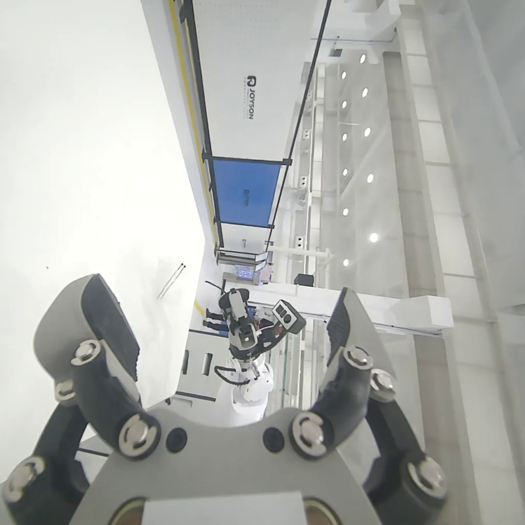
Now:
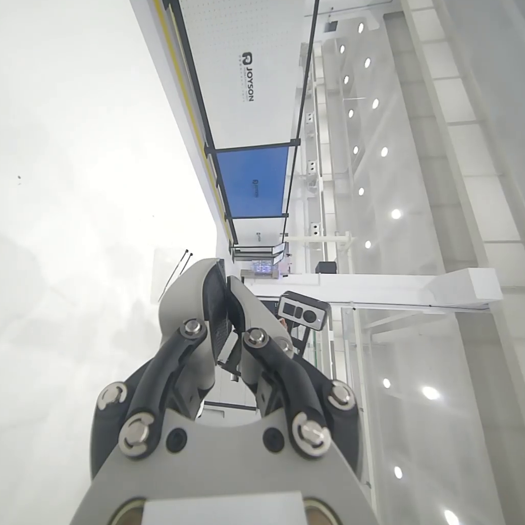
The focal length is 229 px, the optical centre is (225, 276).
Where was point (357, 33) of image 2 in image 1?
[358, 63]
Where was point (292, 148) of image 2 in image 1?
[284, 167]
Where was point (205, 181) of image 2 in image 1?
[199, 185]
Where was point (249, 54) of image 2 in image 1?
[253, 78]
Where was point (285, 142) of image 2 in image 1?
[278, 160]
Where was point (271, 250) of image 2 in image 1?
[255, 257]
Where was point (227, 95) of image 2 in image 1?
[230, 109]
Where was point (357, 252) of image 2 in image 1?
[335, 269]
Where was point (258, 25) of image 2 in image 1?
[265, 52]
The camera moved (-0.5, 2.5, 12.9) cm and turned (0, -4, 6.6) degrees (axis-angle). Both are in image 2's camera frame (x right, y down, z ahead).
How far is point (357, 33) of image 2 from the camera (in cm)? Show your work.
In image 1: (358, 63)
Lens distortion: too large to triangulate
Depth ≈ 412.5 cm
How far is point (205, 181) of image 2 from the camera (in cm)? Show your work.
In image 1: (199, 185)
Lens distortion: small
Without the rotation = (199, 185) rotated by (0, 4, -6.6) degrees = (205, 188)
Disparity in y = 188 - 181 = 7 px, too small to triangulate
Depth ≈ 246.2 cm
